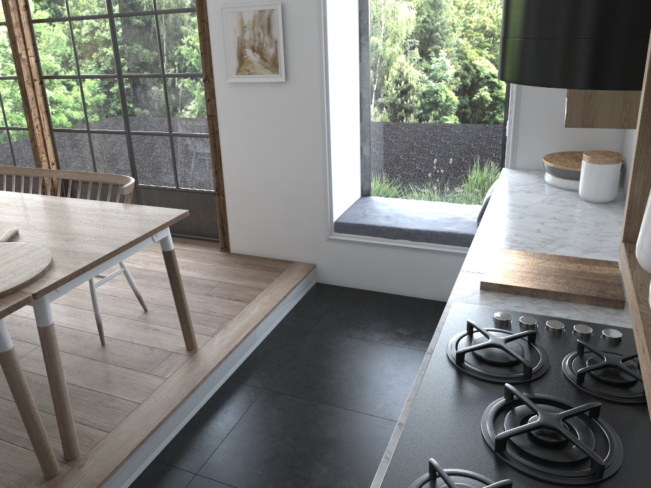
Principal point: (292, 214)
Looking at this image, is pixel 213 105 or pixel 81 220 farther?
pixel 213 105

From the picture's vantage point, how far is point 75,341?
3.08 m

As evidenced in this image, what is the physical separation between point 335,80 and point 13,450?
2.60 m

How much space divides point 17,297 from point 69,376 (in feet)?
3.27

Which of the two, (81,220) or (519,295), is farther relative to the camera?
(81,220)

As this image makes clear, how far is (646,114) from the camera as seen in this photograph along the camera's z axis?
49cm

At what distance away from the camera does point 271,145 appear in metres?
3.73

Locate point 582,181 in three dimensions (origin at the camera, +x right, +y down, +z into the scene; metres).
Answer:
(1.30, -0.15, 2.52)

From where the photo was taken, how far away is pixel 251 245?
4.06 metres

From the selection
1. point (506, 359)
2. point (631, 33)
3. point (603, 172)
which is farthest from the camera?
point (603, 172)

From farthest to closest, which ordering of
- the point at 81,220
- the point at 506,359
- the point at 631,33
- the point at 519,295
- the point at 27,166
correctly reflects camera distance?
the point at 27,166, the point at 81,220, the point at 519,295, the point at 506,359, the point at 631,33

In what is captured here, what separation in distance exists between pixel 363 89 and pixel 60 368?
2700mm

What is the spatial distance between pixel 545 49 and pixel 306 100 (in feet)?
8.98

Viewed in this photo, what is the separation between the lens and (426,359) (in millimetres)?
1442

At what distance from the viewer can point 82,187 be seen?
4.80m

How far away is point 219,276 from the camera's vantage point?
148 inches

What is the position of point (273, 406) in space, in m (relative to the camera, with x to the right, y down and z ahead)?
(-0.09, 0.92, 2.68)

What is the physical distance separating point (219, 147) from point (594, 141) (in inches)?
90.4

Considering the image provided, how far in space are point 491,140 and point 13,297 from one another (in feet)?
9.77

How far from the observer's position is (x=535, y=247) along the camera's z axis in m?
2.08

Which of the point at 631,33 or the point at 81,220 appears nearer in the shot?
the point at 631,33

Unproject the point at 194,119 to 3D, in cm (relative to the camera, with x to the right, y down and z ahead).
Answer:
(-72, -69, 409)

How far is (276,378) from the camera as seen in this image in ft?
9.47
